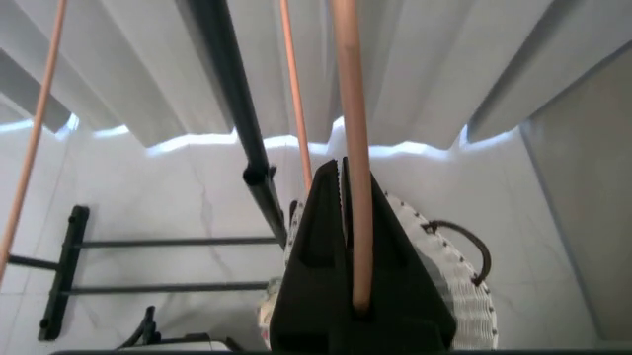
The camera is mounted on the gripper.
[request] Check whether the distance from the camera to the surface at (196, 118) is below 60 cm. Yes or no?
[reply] No.
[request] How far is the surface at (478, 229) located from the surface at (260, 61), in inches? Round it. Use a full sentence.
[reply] Taking depth into account, the surface at (478, 229) and the surface at (260, 61) are 35 in apart.
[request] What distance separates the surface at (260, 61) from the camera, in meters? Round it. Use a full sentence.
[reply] From the lens, the surface at (260, 61) is about 0.76 m away.
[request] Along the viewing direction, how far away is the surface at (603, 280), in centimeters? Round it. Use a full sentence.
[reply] Looking through the camera, the surface at (603, 280) is about 95 cm away.
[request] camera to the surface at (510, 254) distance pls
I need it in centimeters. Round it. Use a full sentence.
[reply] The surface at (510, 254) appears at a camera distance of 106 cm.
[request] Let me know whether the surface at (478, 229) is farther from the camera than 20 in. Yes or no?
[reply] Yes.
